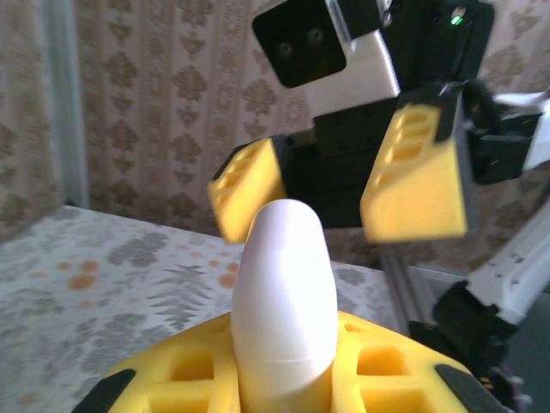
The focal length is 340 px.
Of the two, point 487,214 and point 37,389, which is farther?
point 487,214

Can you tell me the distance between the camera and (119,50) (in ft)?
2.12

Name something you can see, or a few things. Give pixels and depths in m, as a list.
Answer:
- case (284, 301): 0.059 m

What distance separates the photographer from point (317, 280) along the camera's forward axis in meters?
0.06

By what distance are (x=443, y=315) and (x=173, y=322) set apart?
38.1cm

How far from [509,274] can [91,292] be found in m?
0.58

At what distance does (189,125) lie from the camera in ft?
2.27

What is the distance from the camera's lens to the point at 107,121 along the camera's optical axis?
27.92 inches

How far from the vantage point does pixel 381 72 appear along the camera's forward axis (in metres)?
0.16

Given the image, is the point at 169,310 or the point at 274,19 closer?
the point at 274,19

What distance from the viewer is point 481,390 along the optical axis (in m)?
0.05

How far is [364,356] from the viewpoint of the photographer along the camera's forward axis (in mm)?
68

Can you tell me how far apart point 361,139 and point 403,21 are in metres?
0.09

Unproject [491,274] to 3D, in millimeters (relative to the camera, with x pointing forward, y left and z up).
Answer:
(415, -268, -84)

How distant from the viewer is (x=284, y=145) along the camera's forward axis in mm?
194

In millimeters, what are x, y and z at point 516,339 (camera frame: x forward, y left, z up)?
(593, -428, -237)

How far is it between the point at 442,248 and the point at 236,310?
31.04 inches

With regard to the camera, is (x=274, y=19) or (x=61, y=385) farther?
(x=61, y=385)
